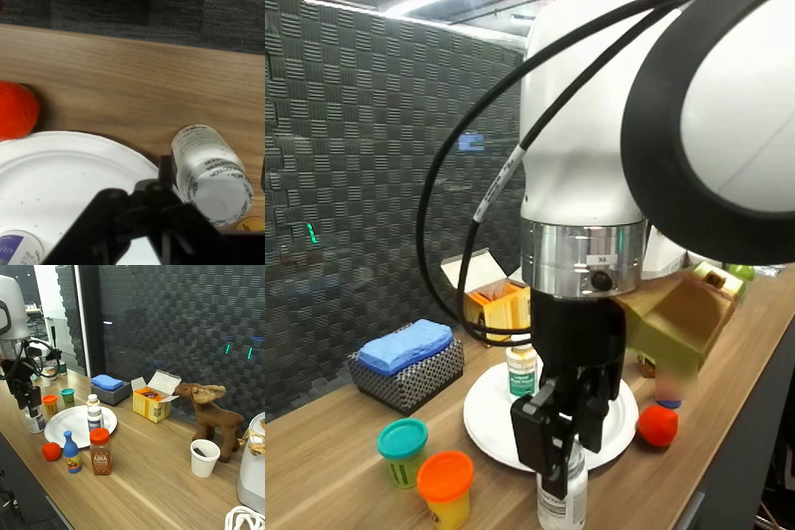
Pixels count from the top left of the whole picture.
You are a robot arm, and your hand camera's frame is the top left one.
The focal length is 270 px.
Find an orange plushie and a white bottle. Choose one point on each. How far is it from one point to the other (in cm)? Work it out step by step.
Orange plushie: at (1, 109), depth ≈ 17.7 cm
White bottle: at (208, 165), depth ≈ 15.8 cm
Offset across the image ≈ 13.7 cm
Depth offset = 17.7 - 15.8 = 1.9 cm
Total distance = √(offset across the image² + depth offset²) = √(13.7² + 1.9²) = 13.8 cm
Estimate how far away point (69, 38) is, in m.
0.206
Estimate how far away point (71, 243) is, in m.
0.088
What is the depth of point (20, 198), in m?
0.240
